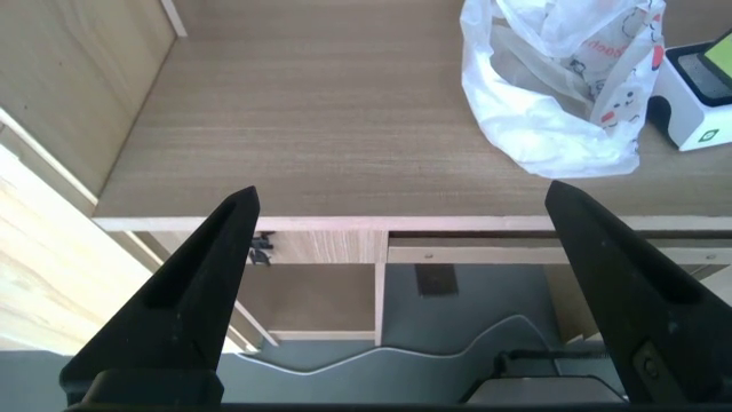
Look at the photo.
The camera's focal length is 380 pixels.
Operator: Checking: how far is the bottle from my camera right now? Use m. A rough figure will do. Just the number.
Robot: Not in this picture
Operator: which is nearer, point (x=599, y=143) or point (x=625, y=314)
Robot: point (x=625, y=314)
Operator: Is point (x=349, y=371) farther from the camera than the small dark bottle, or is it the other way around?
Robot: Can't see any small dark bottle
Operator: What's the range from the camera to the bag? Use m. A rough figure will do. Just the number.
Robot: 0.52
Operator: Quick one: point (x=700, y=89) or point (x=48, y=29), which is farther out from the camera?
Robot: point (x=700, y=89)
